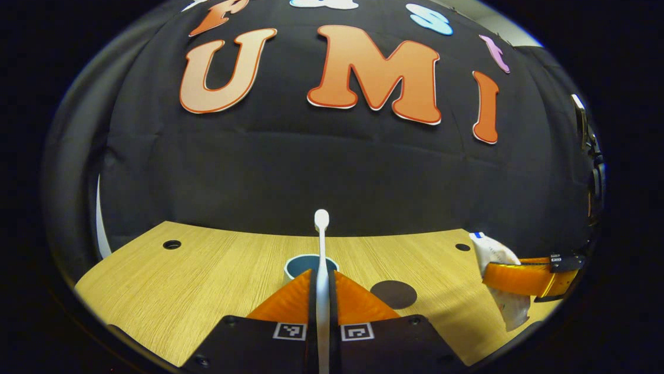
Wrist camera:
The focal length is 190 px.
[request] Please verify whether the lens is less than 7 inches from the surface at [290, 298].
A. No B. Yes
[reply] B
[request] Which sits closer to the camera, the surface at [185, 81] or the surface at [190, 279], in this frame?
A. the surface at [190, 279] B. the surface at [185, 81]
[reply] A
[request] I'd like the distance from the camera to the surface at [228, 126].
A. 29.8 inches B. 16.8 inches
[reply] B
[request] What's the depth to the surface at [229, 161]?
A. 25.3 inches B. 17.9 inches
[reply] B
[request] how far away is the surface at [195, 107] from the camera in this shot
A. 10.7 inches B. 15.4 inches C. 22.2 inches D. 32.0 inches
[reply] B
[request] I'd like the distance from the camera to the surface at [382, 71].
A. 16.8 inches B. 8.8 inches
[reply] A
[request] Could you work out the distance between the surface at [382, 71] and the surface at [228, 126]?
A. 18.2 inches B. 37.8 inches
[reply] A
